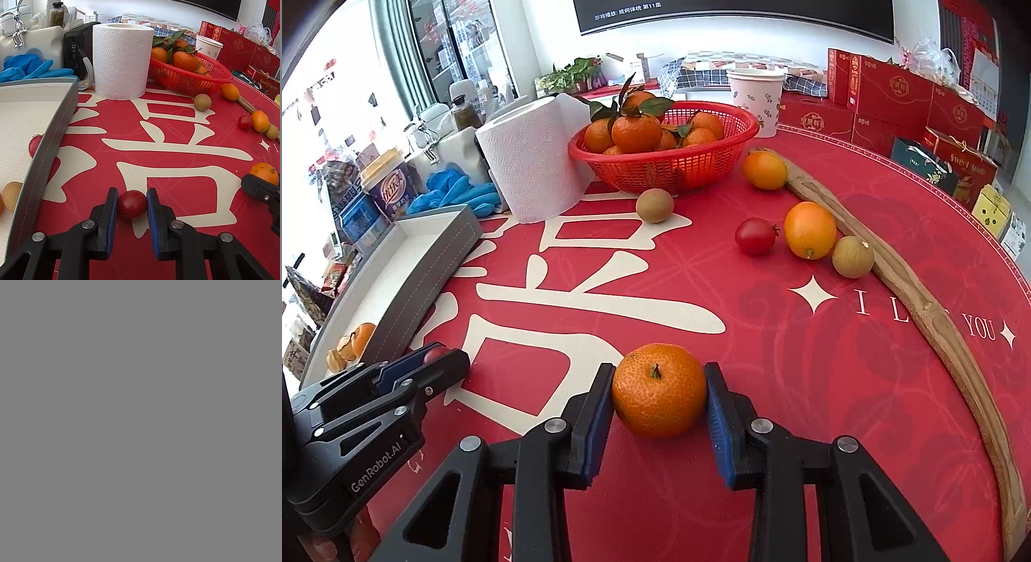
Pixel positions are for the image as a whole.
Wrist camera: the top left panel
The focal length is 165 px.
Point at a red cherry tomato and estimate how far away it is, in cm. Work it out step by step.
Pixel: (132, 204)
Endpoints: (132, 189), (132, 219)
Span in pixels = 219 - 189 = 30 px
Physical span: about 2.0 cm
Depth = focal length * physical span / span in pixels = 165 * 2.0 / 30 = 11.0 cm
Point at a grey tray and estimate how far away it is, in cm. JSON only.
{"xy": [50, 141], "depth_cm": 12.5}
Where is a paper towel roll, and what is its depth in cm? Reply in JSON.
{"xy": [122, 61], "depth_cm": 17.2}
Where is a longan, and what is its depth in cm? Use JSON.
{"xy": [12, 193], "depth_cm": 9.1}
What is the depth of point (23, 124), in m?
0.165
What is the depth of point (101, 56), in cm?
17.2
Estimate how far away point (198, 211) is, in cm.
12.5
